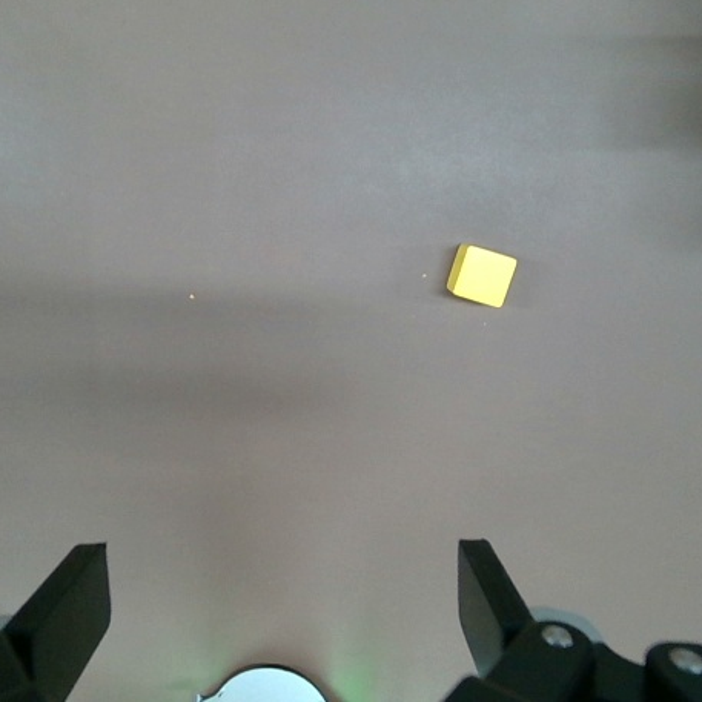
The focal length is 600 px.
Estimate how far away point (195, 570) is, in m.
0.70
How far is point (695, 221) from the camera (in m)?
0.59
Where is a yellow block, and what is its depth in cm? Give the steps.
Pixel: (481, 272)
Edges: (454, 266), (509, 285)
Span in the image = √((509 − 454)² + (285 − 266)²) = 58 px
Physical span ≈ 5.6 cm
Depth = focal length × physical span / span in the image = 600 × 5.6 / 58 = 57.9 cm
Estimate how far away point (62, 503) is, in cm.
69.6
